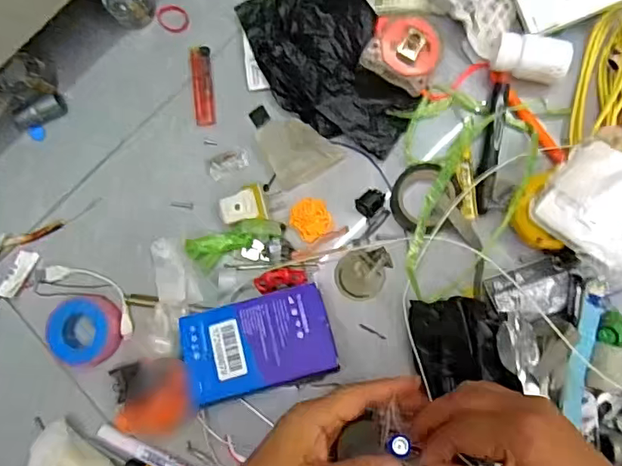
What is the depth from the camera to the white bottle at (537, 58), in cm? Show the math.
Opposite edges: (494, 50), (570, 65)
Physical span across the line of sight ≈ 7.3 cm
Span in pixels = √((570 - 494)² + (65 - 50)²) = 77 px
Focal length ≈ 500 px
Depth = focal length × physical span / span in pixels = 500 × 7.3 / 77 = 47.4 cm
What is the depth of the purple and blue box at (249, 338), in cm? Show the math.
Opposite edges: (182, 363), (329, 322)
Physical span across the line of sight ≈ 13.6 cm
Span in pixels = √((329 - 182)² + (363 - 322)²) = 153 px
Depth = focal length × physical span / span in pixels = 500 × 13.6 / 153 = 44.4 cm
